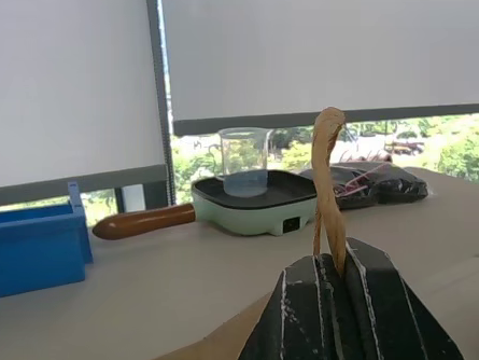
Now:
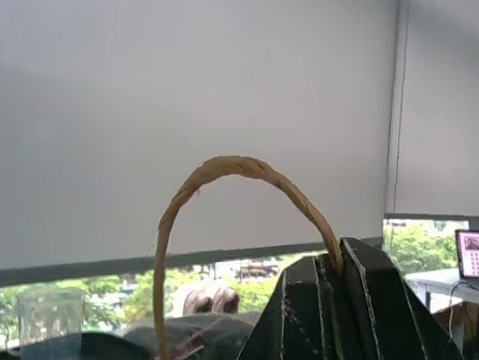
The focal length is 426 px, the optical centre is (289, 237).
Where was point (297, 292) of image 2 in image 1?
on the gripper
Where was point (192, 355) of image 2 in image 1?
[357, 191]
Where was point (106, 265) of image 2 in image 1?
[278, 118]
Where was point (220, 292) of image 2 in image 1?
[372, 153]
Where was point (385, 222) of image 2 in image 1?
out of view
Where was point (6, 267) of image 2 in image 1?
[202, 116]
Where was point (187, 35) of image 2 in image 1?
out of view
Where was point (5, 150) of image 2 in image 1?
[197, 8]
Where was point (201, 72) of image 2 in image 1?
out of view
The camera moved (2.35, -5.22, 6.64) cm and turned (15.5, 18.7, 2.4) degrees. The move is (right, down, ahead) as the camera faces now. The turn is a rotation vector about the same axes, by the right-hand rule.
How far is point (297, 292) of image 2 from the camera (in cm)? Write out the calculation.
Match in image 1: it moves with the camera, so can't triangulate
Estimated depth ≈ 7.2 cm
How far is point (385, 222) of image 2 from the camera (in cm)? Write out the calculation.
Match in image 1: out of view, so can't triangulate
Estimated depth ≈ 134.7 cm
